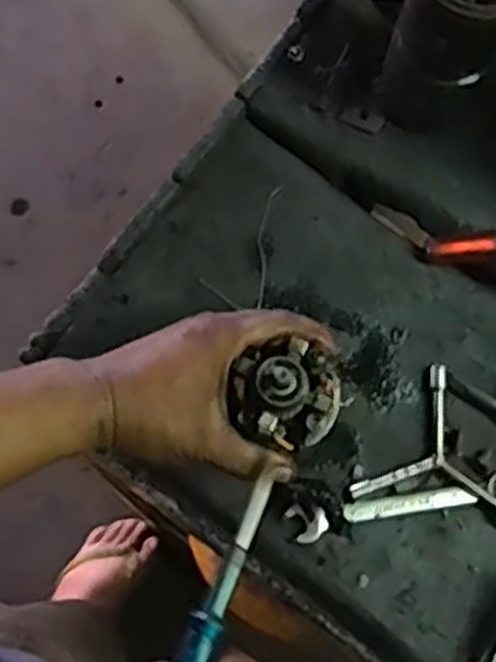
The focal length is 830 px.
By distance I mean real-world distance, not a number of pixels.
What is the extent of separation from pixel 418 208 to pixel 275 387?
0.861 feet

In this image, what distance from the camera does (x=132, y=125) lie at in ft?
5.45

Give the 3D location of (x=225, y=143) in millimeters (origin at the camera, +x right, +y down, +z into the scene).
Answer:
(-19, -156, 684)

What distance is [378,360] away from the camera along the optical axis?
0.66m

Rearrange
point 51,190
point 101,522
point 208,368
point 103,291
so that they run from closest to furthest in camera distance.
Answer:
1. point 208,368
2. point 103,291
3. point 101,522
4. point 51,190

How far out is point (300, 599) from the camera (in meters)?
0.63

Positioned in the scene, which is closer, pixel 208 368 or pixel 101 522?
pixel 208 368

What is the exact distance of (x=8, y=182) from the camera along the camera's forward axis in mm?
1613

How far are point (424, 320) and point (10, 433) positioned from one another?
0.34 metres

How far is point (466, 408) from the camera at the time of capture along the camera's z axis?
636 mm

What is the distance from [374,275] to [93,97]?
116.4 centimetres

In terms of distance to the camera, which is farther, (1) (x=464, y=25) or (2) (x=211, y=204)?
(2) (x=211, y=204)

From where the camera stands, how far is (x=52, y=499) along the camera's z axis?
147.4cm

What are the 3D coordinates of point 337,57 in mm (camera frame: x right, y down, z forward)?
(77, -233, 697)

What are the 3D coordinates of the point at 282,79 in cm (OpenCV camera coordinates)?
(3.0, -21.4, 69.8)

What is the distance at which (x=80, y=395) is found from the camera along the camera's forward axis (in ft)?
1.64

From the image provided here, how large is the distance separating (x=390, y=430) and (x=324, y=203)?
0.623ft

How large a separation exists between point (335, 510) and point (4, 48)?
138.0 centimetres

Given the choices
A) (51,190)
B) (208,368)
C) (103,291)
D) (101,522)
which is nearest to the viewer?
(208,368)

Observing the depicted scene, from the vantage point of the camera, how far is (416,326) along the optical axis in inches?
25.84

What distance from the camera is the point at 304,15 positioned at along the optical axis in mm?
719

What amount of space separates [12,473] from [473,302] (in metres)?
0.38
